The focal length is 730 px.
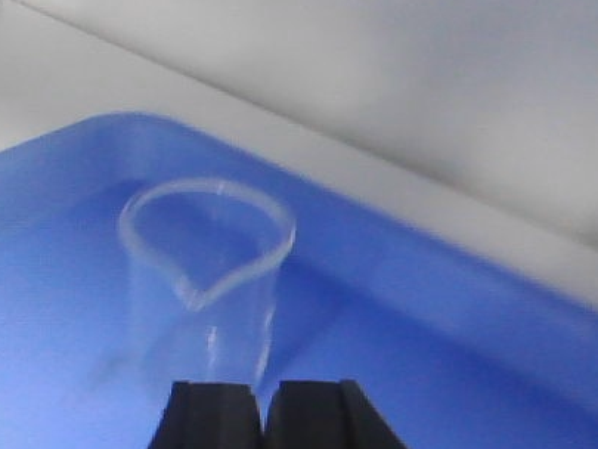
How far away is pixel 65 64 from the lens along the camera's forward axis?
525mm

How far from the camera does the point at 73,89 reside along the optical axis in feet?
1.608

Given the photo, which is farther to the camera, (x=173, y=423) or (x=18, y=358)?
(x=18, y=358)

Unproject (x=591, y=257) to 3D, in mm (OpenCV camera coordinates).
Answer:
(154, 18, 395)

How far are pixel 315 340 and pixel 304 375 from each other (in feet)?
0.070

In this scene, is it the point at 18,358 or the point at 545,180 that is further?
the point at 545,180

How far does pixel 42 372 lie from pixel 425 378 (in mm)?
150

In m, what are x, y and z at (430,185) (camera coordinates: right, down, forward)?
(0.078, -0.023, 0.441)

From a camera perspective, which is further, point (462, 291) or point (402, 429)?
point (462, 291)

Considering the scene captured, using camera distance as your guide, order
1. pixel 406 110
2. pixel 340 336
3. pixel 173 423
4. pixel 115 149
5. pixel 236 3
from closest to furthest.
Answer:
pixel 173 423 → pixel 340 336 → pixel 115 149 → pixel 406 110 → pixel 236 3

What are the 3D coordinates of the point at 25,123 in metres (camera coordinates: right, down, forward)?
(-0.166, -0.062, 0.438)

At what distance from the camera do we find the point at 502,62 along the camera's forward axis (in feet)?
1.295

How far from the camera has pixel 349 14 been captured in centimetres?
43.6

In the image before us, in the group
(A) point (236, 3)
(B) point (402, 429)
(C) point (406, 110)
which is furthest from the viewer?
(A) point (236, 3)

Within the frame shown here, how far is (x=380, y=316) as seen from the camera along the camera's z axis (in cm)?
32.3

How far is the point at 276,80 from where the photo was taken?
48.7 centimetres

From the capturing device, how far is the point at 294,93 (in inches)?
19.03

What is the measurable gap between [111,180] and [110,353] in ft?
0.399

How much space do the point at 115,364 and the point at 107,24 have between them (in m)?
0.358

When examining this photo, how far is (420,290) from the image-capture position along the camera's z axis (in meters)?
0.324

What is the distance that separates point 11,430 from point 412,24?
11.72 inches

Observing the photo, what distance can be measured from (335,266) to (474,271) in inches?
2.52

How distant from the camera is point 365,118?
0.459 m
